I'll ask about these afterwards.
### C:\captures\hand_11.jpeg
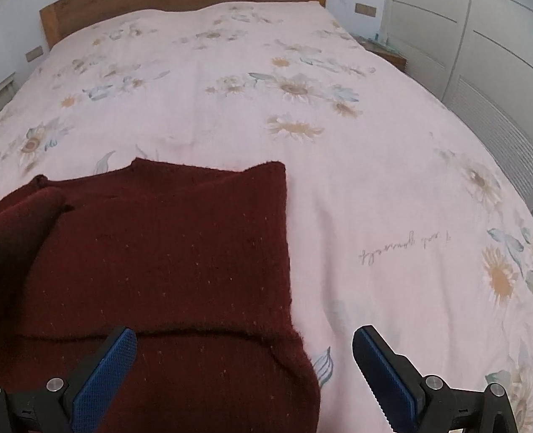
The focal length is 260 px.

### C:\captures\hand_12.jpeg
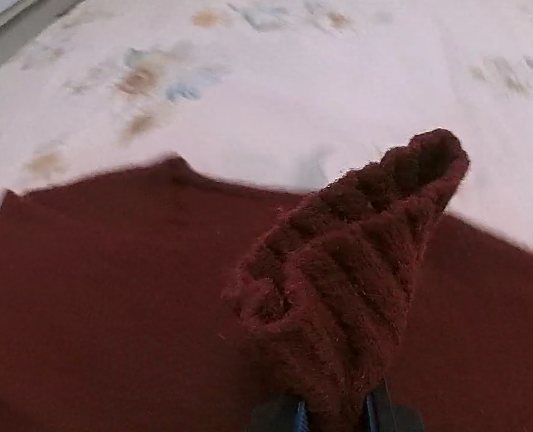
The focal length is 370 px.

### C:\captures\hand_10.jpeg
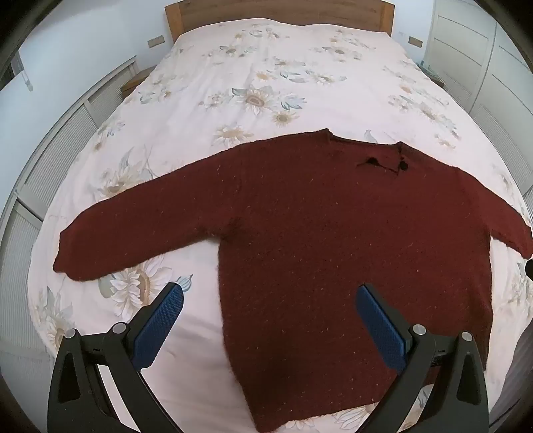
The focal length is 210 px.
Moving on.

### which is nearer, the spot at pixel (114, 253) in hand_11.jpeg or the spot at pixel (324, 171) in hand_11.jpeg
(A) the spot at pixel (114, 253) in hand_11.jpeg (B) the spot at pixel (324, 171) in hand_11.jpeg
A

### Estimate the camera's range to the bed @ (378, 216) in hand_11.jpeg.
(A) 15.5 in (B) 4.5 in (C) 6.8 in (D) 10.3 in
D

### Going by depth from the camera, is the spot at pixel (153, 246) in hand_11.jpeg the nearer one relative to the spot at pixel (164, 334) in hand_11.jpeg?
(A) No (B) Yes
A

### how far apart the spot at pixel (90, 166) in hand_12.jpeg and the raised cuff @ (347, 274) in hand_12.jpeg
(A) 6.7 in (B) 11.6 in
B

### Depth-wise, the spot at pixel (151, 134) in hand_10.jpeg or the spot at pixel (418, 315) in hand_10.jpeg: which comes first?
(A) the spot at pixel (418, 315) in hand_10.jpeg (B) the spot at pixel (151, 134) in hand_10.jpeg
A

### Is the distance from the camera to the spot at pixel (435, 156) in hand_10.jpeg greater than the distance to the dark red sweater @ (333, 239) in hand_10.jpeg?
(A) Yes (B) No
A

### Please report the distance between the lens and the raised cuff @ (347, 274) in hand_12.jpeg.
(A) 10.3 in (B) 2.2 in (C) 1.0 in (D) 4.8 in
D

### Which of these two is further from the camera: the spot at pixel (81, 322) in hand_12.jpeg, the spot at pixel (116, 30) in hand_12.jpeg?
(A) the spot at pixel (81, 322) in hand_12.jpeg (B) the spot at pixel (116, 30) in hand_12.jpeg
B

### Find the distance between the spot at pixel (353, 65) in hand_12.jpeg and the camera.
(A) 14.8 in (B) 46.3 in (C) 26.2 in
A

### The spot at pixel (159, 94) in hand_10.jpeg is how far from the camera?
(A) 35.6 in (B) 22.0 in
B

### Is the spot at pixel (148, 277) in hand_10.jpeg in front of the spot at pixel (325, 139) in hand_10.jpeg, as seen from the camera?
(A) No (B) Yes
B

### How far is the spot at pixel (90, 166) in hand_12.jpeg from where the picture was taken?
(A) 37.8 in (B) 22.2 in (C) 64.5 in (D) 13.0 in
D

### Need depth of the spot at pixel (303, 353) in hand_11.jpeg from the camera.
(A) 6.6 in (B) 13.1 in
A

